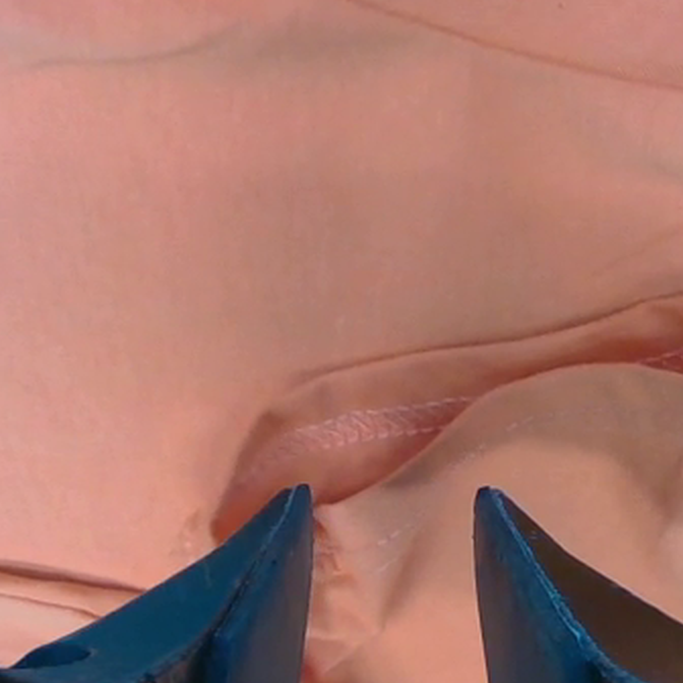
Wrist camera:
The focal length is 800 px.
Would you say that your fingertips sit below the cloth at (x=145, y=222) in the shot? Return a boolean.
True
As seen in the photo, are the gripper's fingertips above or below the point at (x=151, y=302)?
Below
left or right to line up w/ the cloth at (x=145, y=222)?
Left
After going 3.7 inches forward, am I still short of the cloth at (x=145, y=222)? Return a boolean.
False
